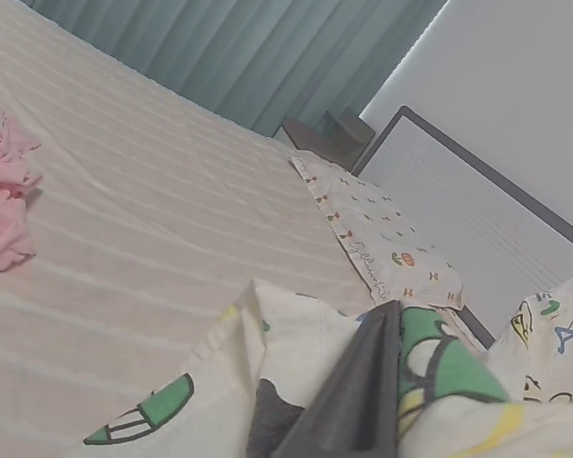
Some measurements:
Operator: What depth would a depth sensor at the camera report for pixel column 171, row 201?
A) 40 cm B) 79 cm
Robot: B)
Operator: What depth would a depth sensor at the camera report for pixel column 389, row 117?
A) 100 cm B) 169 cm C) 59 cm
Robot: B)
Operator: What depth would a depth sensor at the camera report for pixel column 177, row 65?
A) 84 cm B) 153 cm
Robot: B)
